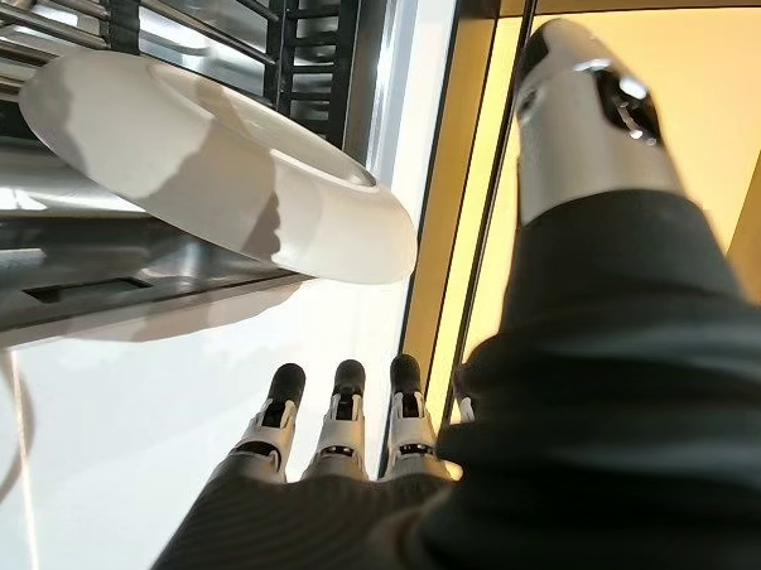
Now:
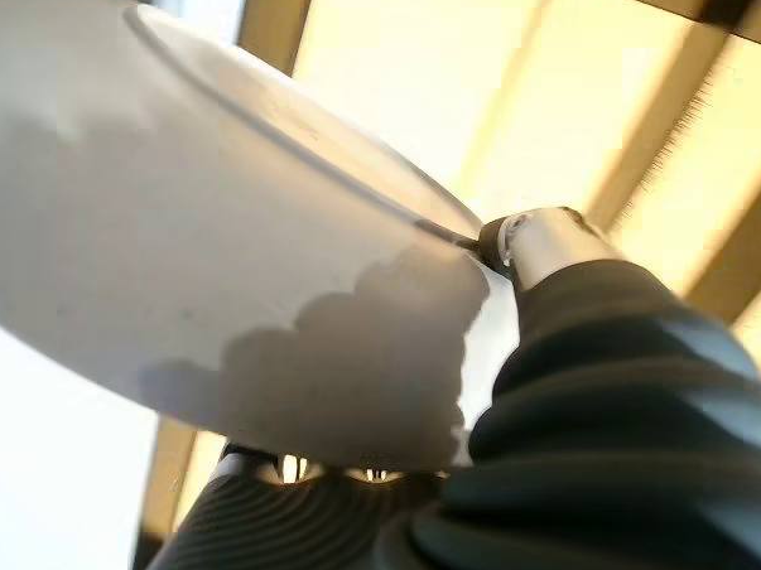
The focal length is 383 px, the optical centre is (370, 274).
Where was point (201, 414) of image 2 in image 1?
moved
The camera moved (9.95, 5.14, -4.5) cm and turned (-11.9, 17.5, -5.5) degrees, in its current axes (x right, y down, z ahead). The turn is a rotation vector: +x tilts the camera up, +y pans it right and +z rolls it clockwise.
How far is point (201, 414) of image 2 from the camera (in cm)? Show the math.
Same point in image 1: it moved, so can't triangulate
Estimated depth ~ 6.9 cm
